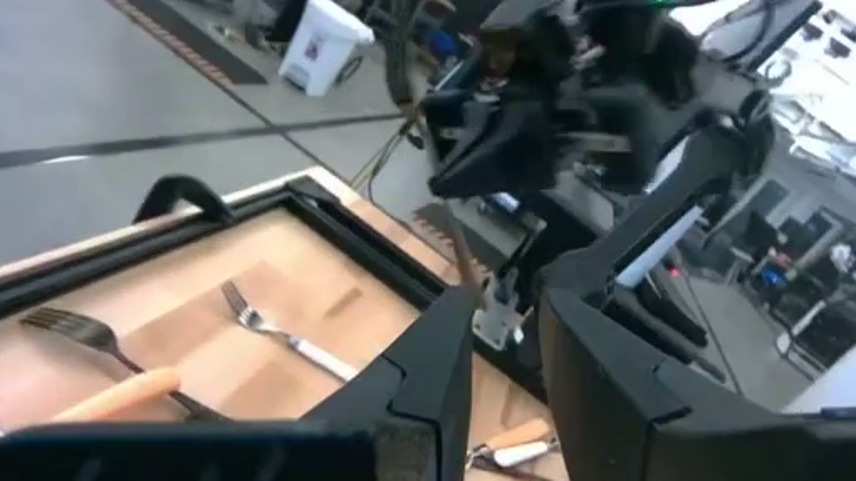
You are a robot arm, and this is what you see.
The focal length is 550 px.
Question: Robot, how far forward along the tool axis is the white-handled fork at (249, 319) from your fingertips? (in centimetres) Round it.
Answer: 33cm

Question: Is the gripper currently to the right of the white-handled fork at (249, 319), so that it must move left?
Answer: Yes

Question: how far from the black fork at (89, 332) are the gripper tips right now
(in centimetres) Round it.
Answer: 38cm

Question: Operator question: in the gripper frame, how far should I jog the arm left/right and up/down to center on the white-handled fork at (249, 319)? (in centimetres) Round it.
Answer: 20cm left, 20cm down

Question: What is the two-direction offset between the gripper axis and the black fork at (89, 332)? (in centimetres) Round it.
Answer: 27cm left, 15cm down

